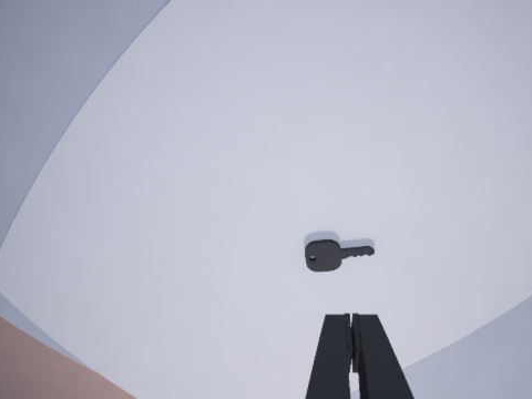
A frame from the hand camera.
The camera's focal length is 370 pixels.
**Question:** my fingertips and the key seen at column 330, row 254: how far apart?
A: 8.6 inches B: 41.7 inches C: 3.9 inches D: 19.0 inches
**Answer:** C

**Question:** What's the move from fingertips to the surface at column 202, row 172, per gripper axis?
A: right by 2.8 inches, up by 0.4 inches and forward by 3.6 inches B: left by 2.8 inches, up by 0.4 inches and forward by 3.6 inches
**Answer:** B

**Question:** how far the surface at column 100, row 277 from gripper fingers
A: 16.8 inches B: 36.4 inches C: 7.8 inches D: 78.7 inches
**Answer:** C

